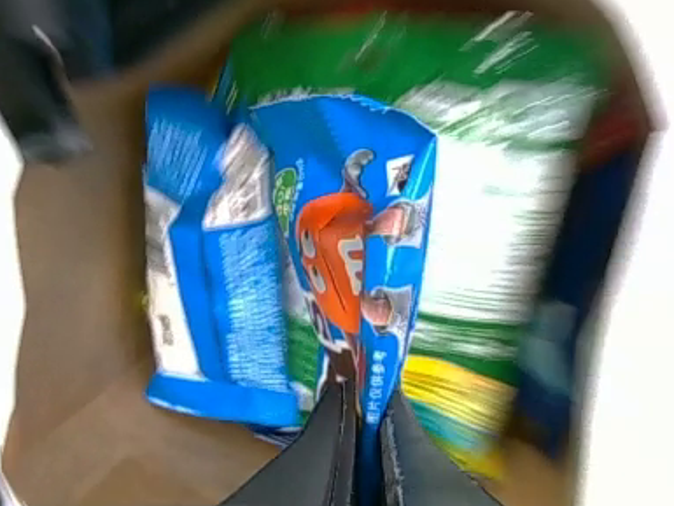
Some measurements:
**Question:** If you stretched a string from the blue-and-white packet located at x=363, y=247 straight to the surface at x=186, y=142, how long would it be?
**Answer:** 14.3 cm

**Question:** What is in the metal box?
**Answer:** The box is cardboard; it holds colorful packets.

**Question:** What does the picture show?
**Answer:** A gripper holds a crumpled blue packet with a cartoon character on it, above a cardboard box of other colorful packets.

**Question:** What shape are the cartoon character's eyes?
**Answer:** The character's eyes are oval.

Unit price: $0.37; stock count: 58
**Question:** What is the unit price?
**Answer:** The unit price is $0.37.

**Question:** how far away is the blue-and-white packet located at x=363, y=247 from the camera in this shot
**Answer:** 11.9 cm

